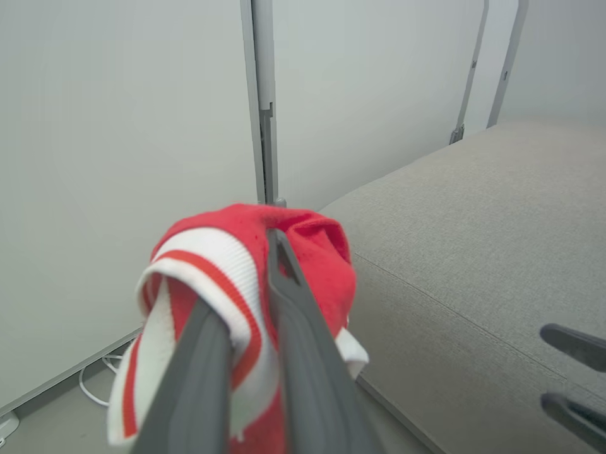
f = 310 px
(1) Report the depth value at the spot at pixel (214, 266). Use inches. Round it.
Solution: 3 inches
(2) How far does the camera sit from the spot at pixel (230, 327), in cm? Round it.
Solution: 7 centimetres
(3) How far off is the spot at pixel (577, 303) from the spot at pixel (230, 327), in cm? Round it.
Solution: 45 centimetres
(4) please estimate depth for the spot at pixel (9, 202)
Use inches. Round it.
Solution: 16 inches
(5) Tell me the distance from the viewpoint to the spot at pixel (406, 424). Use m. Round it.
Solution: 0.54 metres
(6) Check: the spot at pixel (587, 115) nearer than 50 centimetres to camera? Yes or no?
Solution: no
